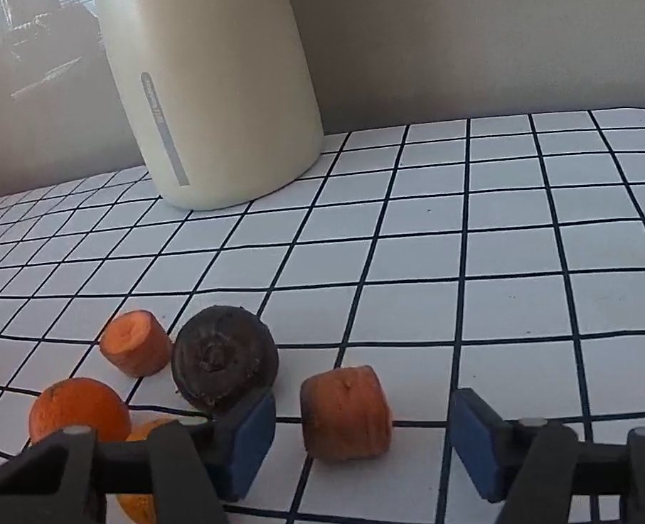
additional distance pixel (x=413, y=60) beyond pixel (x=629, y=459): 32.2 centimeters.
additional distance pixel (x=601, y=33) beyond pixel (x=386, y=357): 13.4 centimeters.
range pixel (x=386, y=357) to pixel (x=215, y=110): 19.2 centimeters.
